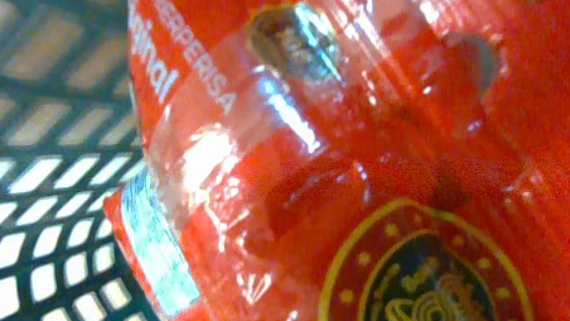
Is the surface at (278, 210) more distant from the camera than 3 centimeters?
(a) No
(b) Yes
(b)
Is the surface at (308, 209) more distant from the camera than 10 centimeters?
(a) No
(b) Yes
(a)
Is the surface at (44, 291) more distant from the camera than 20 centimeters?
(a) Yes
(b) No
(a)
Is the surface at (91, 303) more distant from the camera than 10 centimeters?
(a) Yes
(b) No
(a)
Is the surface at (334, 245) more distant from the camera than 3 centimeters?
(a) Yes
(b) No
(a)
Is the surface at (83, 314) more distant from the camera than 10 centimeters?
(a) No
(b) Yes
(b)
